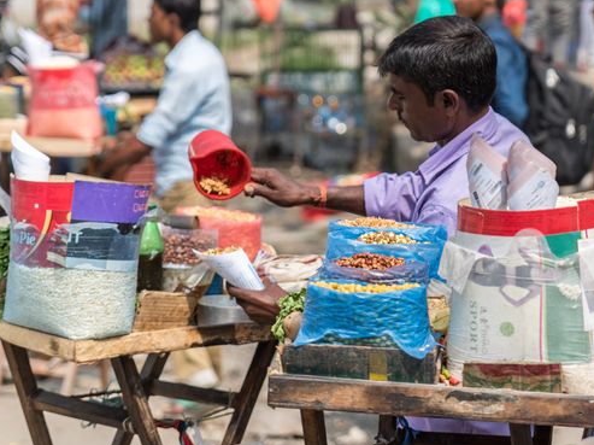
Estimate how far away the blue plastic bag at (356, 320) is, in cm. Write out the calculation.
Edge pixels: (300, 326), (436, 341)
Actual size ≈ 27.1 cm
Size in pixels = √((436 - 300)² + (341 - 326)²) = 137 px
Focal length ≈ 1560 px
Distance = focal length · actual size / size in pixels = 1560 · 27.1 / 137 = 308.6 cm
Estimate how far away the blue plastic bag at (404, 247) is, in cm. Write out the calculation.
Edge pixels: (327, 235), (442, 253)
Actual size ≈ 25.9 cm
Size in pixels = √((442 - 327)² + (253 - 235)²) = 116 px
Distance = focal length · actual size / size in pixels = 1560 · 25.9 / 116 = 348.3 cm
